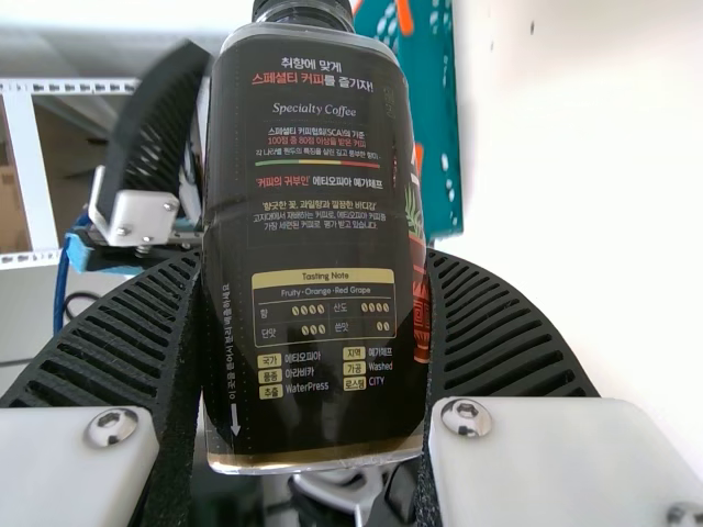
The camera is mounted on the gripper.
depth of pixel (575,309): 36.8 centimetres.
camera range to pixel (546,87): 36.7 centimetres.
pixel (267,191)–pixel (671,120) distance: 29.2 centimetres.
